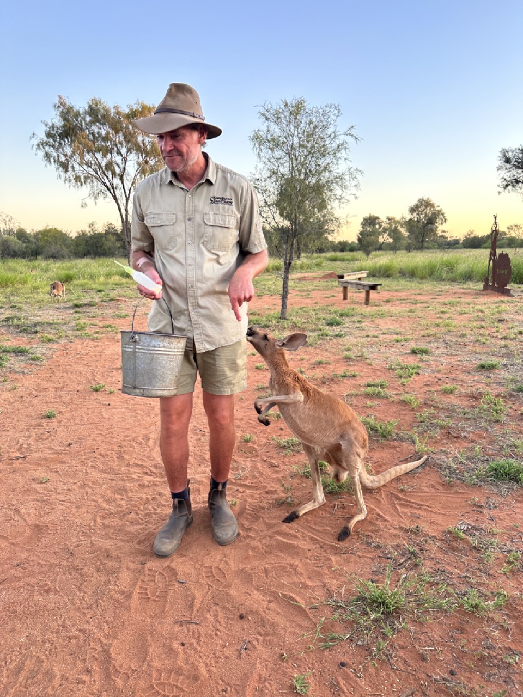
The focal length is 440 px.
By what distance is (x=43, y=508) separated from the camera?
308 centimetres

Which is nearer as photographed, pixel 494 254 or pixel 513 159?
pixel 494 254

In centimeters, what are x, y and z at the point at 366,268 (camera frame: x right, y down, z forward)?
(537, -406, 2239)

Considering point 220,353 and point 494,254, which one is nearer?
point 220,353

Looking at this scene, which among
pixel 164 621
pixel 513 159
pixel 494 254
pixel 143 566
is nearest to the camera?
pixel 164 621

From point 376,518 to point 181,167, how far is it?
2.39 m

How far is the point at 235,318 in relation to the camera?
255 cm

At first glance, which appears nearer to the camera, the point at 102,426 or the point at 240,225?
the point at 240,225

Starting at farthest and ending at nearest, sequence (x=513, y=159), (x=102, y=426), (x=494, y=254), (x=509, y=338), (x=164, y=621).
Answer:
(x=513, y=159)
(x=494, y=254)
(x=509, y=338)
(x=102, y=426)
(x=164, y=621)

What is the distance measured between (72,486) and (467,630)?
275cm

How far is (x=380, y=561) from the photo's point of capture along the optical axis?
2.42 meters

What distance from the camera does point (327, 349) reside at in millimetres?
7262

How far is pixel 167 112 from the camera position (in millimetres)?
2215

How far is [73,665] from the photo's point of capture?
1.92 m

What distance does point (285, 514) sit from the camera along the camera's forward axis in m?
2.93

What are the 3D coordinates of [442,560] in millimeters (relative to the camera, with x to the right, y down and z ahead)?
(977, 1144, 2371)

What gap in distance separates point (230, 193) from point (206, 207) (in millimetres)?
166

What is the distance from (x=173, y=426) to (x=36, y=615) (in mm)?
1123

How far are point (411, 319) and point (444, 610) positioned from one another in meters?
8.30

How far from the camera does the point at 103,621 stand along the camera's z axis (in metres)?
2.12

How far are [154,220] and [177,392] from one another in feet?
3.13

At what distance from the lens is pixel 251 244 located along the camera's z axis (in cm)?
257

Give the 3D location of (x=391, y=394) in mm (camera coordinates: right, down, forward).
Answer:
(1461, 515, 4922)
